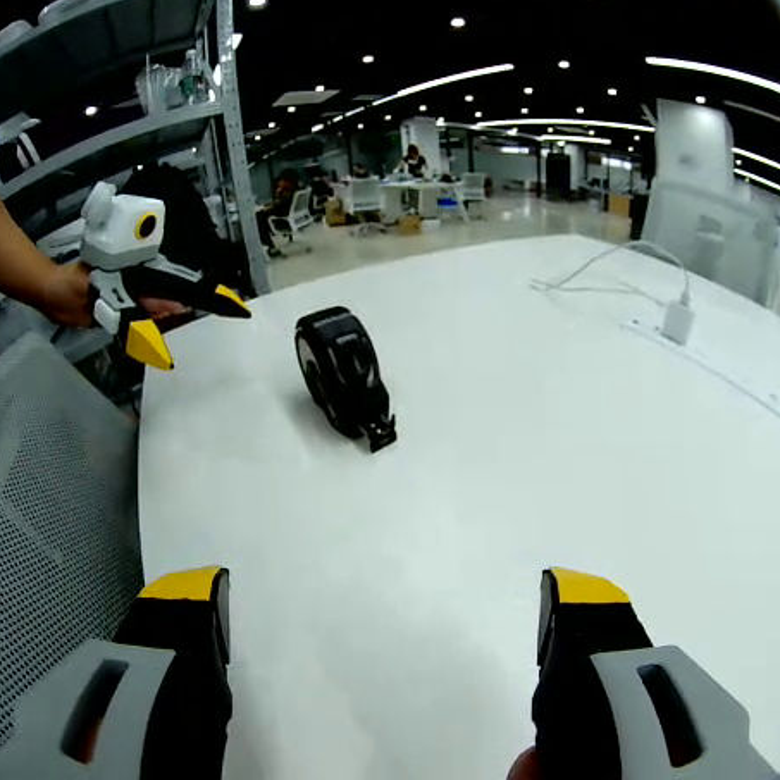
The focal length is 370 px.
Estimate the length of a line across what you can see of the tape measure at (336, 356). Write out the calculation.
Real size ≈ 10.2 cm
Edges: (321, 310), (362, 434)
Size in the image = √((362 - 321)² + (434 - 310)²) = 131 px
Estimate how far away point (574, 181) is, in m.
4.492
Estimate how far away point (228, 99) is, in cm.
69.0
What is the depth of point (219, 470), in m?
0.250
